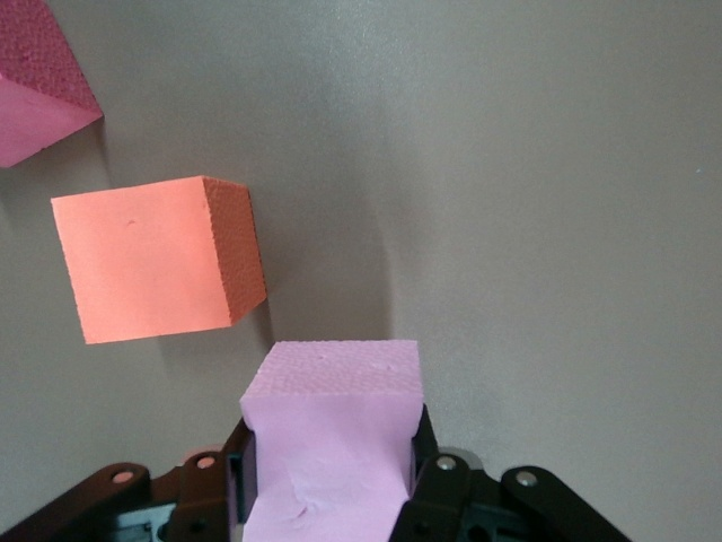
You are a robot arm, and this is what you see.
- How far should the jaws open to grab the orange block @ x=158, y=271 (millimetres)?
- 80 mm wide.
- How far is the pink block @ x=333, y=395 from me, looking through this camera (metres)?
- Depth: 0.129 m.
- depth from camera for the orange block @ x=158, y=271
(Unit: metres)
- The orange block @ x=158, y=271 sits about 0.172 m away.
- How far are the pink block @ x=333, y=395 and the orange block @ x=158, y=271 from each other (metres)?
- Approximately 0.092 m.
